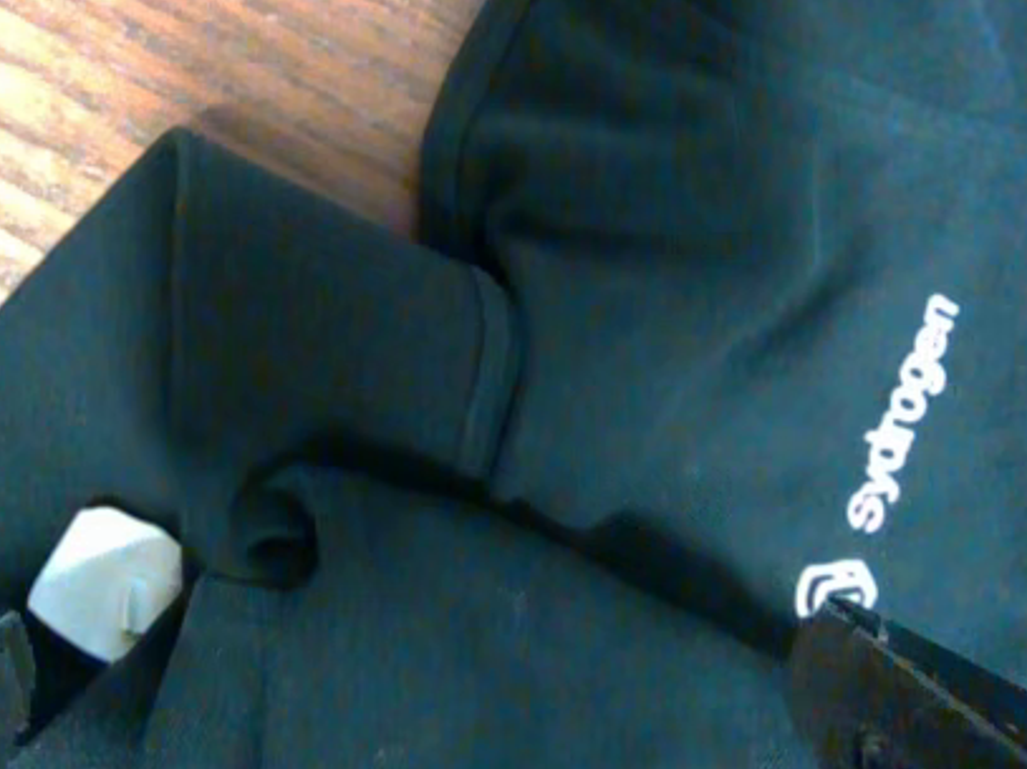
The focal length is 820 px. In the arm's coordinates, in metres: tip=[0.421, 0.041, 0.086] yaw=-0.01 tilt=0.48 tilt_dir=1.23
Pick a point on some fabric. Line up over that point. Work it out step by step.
Fabric: pixel (775, 364)
Spot straight below the gripper: (349, 517)
Offset right in the image ≈ 0.107 m
Offset up in the image ≈ 0.032 m
Image right, in the arm's axes = (cos(yaw), sin(yaw)) = (cos(-0.01), sin(-0.01)) = (1.000, -0.010)
Image up, in the arm's axes = (-sin(yaw), cos(yaw)) = (0.010, 1.000)
Move = offset right × image right + offset up × image up = 0.107 × (1.000, -0.010) + 0.032 × (0.010, 1.000) = (0.107, 0.031) m
New position = tip + move = (0.421, 0.041) + (0.107, 0.031) = (0.528, 0.072) m
Length of the move = √(0.107² + 0.031²) = 0.111 m
Lined up before the move (within 0.02 m)? 0.111 ≥ 0.02, so no
